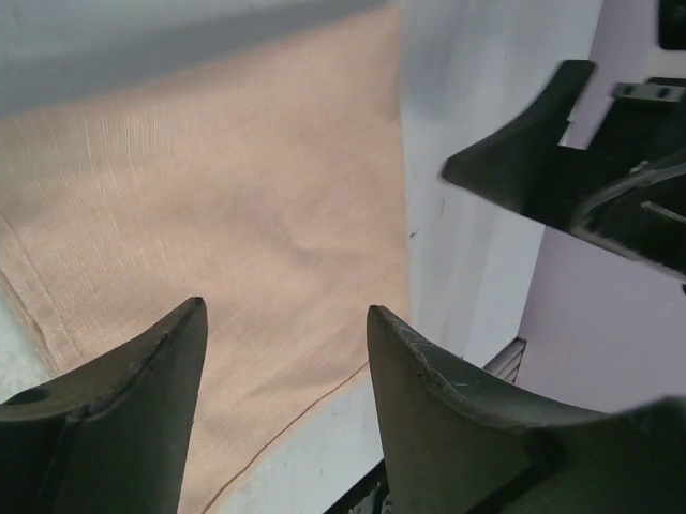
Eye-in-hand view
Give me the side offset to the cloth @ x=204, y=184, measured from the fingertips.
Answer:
That's 3.9 cm left.
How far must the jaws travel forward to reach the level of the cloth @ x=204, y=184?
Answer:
Approx. 8.3 cm.
